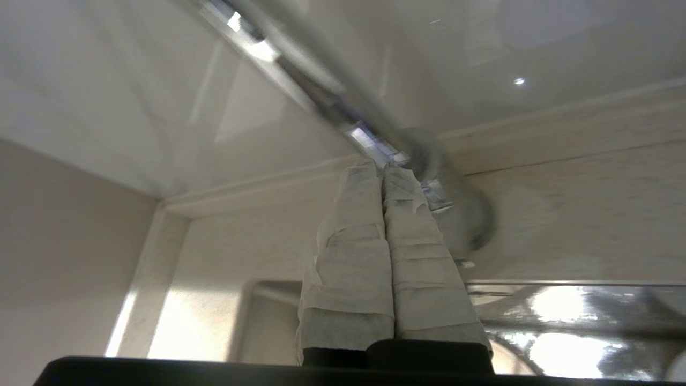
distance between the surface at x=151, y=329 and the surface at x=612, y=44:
51.7 centimetres.
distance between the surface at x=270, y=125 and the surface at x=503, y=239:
19.4 centimetres.
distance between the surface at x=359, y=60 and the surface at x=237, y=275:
27.8 centimetres.
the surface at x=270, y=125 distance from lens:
27.7 centimetres.
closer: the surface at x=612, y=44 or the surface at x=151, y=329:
The surface at x=612, y=44.
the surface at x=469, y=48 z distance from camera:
19.0 centimetres.
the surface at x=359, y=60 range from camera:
20.8 centimetres.
